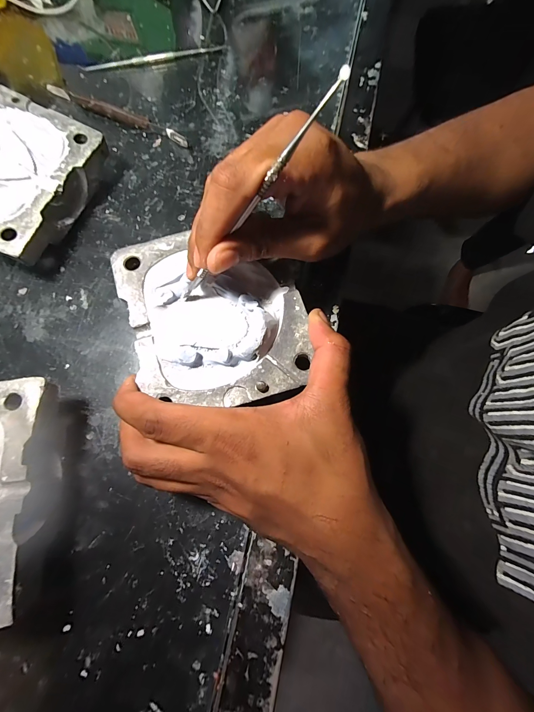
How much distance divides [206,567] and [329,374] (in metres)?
0.15

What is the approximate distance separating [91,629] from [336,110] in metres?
0.47

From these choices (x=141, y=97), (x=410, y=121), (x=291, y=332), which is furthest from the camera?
(x=410, y=121)

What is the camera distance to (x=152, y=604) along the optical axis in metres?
0.18

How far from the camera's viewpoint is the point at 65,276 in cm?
24.6

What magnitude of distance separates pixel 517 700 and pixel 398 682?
0.10 meters

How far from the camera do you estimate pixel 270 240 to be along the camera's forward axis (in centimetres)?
15.8

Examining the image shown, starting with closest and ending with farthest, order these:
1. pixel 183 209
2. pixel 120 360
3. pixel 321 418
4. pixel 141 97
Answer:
pixel 321 418
pixel 120 360
pixel 183 209
pixel 141 97

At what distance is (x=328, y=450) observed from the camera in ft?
0.49

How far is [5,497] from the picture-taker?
165 mm

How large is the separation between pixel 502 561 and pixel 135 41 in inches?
28.14

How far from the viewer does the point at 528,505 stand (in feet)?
0.55

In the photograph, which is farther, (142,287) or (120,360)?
(120,360)

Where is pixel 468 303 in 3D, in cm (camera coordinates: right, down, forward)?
(76.6, -20.2, 107.2)

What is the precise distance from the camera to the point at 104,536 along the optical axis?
194 millimetres

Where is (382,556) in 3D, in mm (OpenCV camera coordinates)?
(59, 101, 148)

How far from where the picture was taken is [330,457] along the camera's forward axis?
0.15 meters

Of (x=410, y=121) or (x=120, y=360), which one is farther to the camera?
(x=410, y=121)

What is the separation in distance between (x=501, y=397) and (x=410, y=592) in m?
0.14

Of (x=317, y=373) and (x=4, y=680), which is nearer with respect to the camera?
(x=317, y=373)

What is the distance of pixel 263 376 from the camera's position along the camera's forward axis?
175 millimetres

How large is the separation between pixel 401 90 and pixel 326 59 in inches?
66.59

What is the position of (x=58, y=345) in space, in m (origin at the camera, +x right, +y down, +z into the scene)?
(-0.167, -0.009, 0.231)
